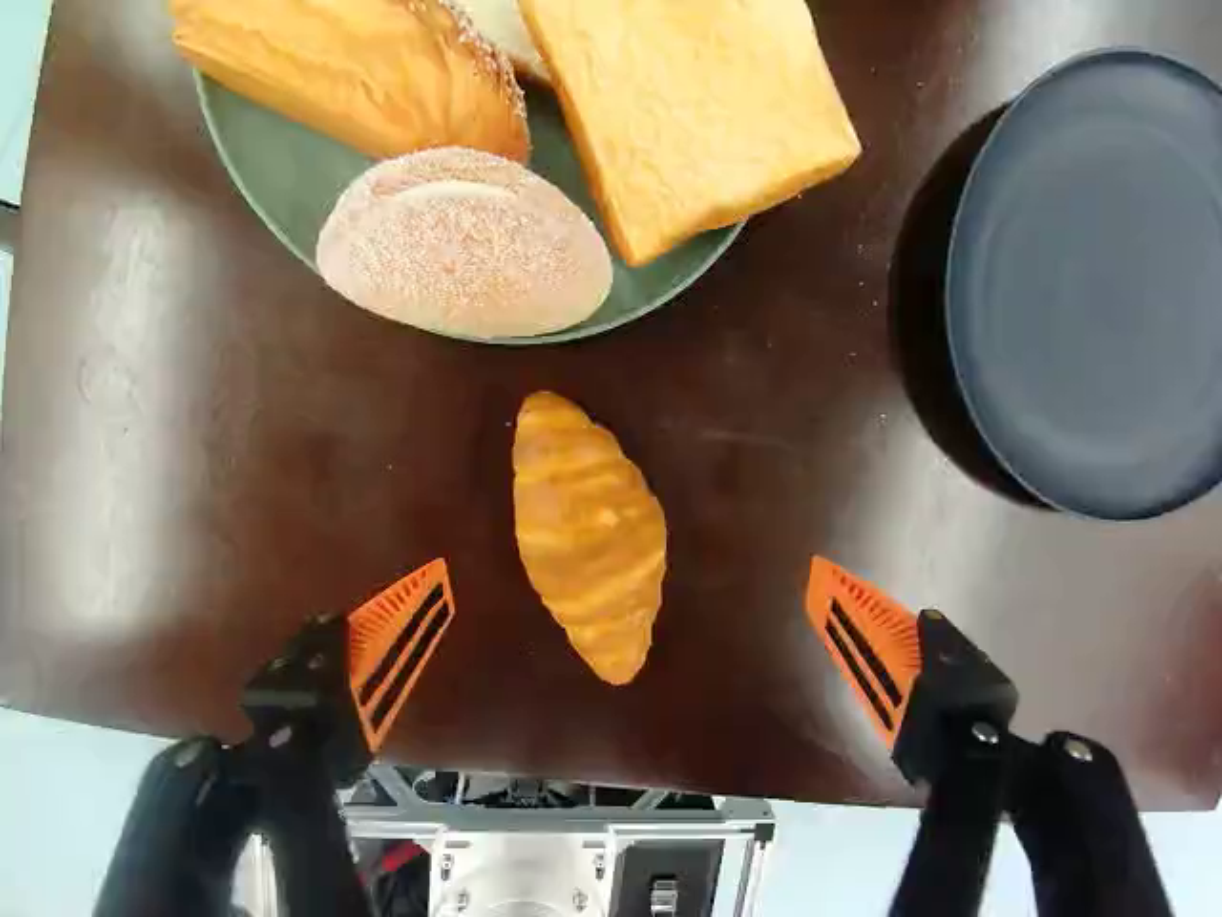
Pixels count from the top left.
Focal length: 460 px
Guess how far the croissant is from the lens. (in centimeters)
Approximately 19.5 centimetres.
In the real world, how wide is the seeded roll, in centimeters?
Approximately 6.4 centimetres.
Give me the depth of the empty plate seen at column 1098, row 287. (in centimeters)
Approximately 25.1 centimetres.
The green plate seen at column 667, row 287 and the seeded roll: which one is nearer to the camera?
The seeded roll.
I'd like to know the distance between the seeded roll and the croissant. (in centimeters)
Approximately 12.1 centimetres.
